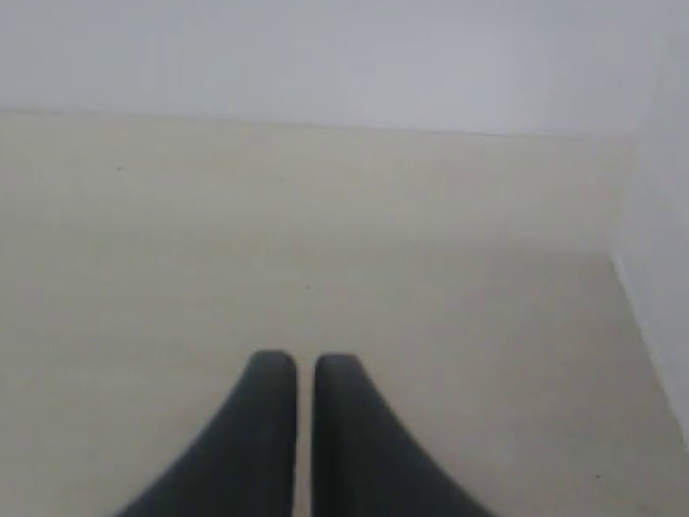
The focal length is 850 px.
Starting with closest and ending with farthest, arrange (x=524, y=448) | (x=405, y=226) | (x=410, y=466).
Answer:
(x=410, y=466), (x=524, y=448), (x=405, y=226)

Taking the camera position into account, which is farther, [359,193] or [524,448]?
[359,193]

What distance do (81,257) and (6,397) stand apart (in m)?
0.10

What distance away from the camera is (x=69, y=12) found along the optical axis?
1.759 feet

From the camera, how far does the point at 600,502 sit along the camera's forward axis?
0.32m

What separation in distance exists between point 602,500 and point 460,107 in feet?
1.03

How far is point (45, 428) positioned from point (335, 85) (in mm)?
312

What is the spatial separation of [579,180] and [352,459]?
46.8cm

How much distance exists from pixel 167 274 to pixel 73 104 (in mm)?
210

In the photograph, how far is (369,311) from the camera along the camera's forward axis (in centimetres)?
40.5

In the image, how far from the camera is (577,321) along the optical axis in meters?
0.41

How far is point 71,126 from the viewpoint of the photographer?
1.844ft

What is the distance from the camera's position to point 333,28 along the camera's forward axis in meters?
0.54

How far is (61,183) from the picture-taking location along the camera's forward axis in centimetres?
49.6

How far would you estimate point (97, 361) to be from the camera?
367 mm

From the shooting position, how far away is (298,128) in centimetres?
57.6

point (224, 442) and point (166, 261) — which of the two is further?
point (166, 261)

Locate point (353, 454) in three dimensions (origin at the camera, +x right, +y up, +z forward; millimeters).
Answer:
(1, -20, 88)

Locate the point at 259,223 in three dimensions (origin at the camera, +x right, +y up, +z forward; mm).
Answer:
(-47, 20, 468)

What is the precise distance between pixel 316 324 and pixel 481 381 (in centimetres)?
8.0

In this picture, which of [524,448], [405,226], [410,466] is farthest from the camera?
[405,226]

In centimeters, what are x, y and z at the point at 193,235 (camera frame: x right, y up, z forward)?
(-8.1, 1.3, 45.5)

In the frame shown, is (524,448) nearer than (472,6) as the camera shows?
Yes
